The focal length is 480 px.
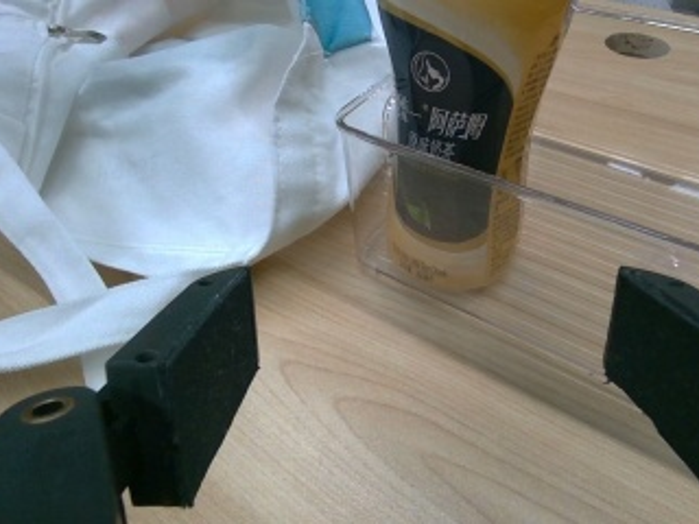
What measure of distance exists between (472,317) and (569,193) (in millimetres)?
105

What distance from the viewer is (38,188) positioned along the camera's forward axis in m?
0.274

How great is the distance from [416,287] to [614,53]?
0.294 metres

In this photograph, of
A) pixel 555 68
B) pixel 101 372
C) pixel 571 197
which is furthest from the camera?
pixel 555 68

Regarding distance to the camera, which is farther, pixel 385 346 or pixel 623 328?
pixel 385 346

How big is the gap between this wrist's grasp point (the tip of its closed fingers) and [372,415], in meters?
0.085

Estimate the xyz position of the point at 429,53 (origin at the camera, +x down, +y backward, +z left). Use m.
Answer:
(-0.067, -0.151, -0.026)

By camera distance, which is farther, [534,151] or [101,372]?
[534,151]

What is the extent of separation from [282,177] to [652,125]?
0.245 metres

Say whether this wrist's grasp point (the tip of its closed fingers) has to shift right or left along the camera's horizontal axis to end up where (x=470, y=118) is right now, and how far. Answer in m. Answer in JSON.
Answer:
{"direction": "right", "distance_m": 0.024}

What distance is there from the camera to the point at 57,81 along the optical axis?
278 mm

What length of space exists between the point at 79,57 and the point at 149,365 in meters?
0.297

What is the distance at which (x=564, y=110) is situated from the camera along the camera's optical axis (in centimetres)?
31.0

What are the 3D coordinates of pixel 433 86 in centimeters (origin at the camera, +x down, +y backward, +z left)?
(-5.9, -15.8, -2.9)

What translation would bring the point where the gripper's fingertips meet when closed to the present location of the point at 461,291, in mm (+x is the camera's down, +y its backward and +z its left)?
(7, -96, -31)

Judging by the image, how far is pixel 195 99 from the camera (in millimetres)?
257

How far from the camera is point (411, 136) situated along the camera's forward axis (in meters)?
0.178

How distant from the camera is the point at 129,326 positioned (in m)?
0.185

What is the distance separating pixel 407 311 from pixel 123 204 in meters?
0.167

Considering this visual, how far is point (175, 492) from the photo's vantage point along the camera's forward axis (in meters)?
0.072

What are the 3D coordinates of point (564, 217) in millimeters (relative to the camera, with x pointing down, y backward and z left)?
(-14, -142, -67)

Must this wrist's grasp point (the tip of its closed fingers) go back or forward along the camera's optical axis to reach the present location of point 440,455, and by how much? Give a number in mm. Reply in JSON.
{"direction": "forward", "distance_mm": 54}

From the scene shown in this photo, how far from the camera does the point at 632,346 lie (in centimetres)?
8.5

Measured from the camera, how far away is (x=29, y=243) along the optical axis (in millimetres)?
218

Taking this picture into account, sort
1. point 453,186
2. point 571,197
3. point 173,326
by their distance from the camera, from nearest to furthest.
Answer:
point 173,326
point 453,186
point 571,197

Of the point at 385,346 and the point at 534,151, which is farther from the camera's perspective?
the point at 534,151

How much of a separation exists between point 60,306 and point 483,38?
183 mm
